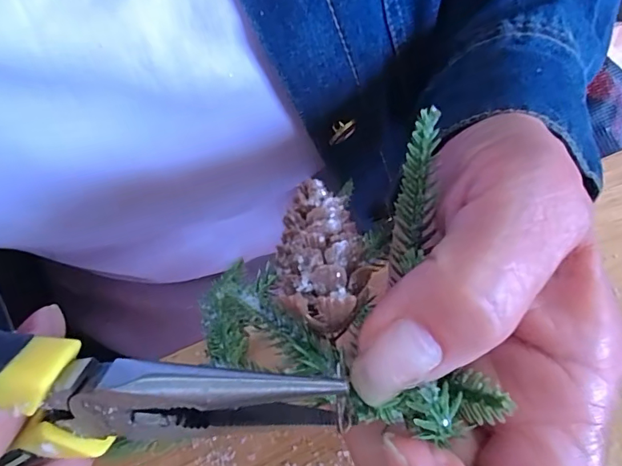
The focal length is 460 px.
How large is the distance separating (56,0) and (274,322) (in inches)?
5.04

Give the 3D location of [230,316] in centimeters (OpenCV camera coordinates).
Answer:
(-2.3, 2.4, 13.0)

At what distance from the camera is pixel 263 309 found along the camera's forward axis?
0.403 ft

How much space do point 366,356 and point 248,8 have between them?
0.121m

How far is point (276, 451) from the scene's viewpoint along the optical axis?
0.586ft

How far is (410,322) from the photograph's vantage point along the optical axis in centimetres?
9.1

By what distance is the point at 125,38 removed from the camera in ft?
0.505

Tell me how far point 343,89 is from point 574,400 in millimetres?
133

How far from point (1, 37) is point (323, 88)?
10.9 centimetres

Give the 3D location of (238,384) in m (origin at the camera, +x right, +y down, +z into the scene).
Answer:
(-0.015, 0.033, 0.098)

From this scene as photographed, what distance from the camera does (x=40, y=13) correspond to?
5.87 inches

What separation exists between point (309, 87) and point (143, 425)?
126mm

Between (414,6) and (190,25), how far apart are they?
8.9 centimetres

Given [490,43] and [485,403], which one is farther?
[490,43]

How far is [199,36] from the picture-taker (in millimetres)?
160

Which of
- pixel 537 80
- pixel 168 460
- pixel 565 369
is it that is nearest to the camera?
pixel 565 369

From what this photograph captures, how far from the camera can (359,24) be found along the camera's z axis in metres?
0.165

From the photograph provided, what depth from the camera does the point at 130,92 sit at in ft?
0.542

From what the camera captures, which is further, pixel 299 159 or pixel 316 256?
pixel 299 159

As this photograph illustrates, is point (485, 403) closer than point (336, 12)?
Yes

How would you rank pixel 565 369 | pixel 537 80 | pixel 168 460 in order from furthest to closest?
1. pixel 168 460
2. pixel 537 80
3. pixel 565 369

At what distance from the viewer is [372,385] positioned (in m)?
0.093

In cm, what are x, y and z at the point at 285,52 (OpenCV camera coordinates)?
(-0.9, -6.3, 15.9)
